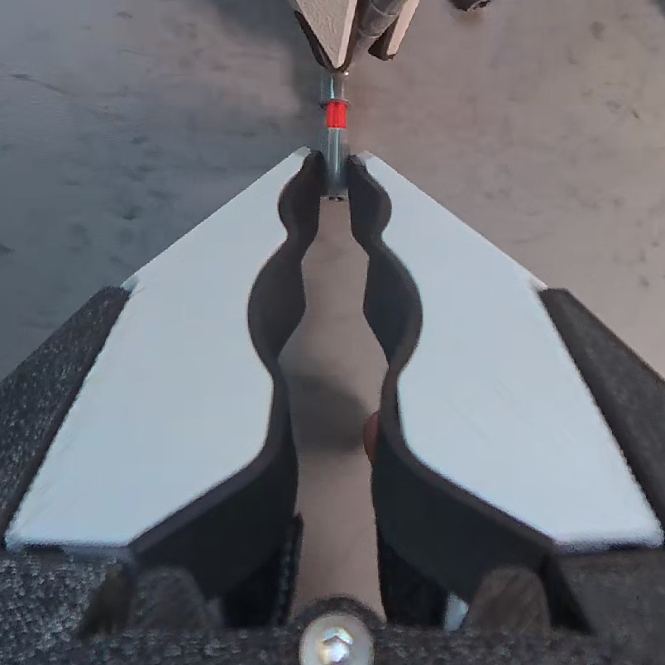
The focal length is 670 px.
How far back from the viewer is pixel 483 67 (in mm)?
163

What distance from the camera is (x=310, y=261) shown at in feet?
0.499

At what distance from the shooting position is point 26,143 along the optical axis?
0.135 meters

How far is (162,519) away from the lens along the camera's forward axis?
0.069 meters

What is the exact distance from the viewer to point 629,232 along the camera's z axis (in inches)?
6.85

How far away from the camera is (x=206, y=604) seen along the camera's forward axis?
6.3 cm

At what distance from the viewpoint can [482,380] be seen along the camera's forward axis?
8.2 cm

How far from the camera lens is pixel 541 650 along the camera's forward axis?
5.6 centimetres
